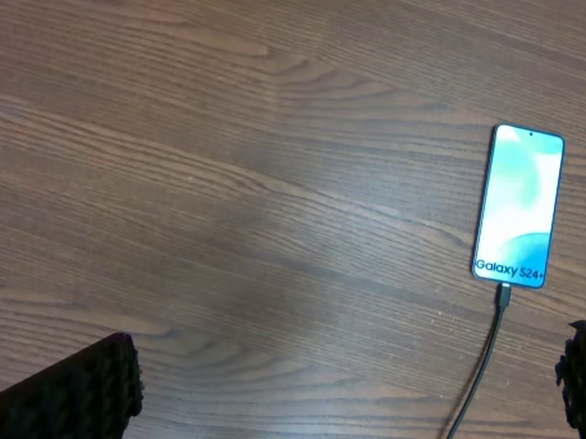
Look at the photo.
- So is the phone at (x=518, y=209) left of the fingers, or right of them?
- My answer: right.
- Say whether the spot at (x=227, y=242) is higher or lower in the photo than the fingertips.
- The spot at (x=227, y=242) is higher in the photo.
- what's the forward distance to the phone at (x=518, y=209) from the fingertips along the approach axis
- I'd say 30.1 cm.
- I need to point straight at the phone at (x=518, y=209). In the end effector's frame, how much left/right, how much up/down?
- You'd move 17.9 cm right and 11.0 cm down.
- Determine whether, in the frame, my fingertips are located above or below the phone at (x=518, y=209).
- The fingertips appear below the phone at (x=518, y=209) in the frame.
